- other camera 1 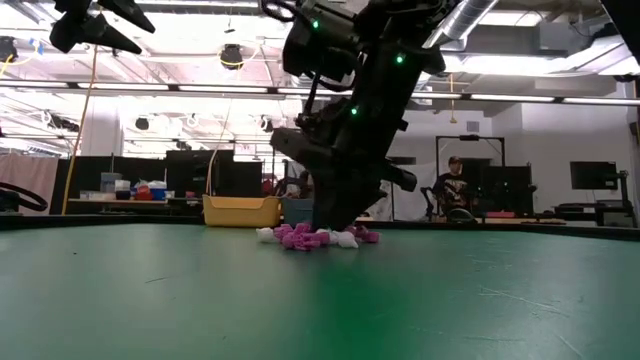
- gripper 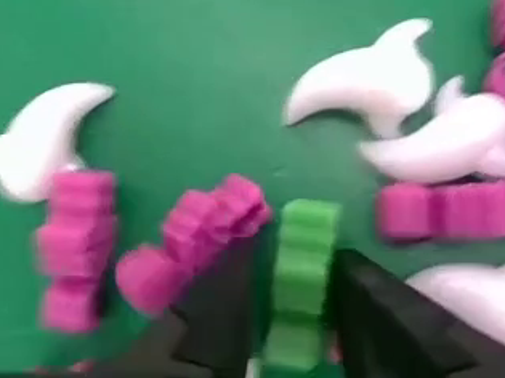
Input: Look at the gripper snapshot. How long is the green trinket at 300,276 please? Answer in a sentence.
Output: The longest measurement of the green trinket at 300,276 is around 3.2 cm.
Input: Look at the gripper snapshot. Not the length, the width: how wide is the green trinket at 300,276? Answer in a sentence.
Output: The real-world width of the green trinket at 300,276 is close to 1.0 cm.
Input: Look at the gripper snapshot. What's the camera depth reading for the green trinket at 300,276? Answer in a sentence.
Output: In camera coordinates, the green trinket at 300,276 has a depth of 9.7 cm.
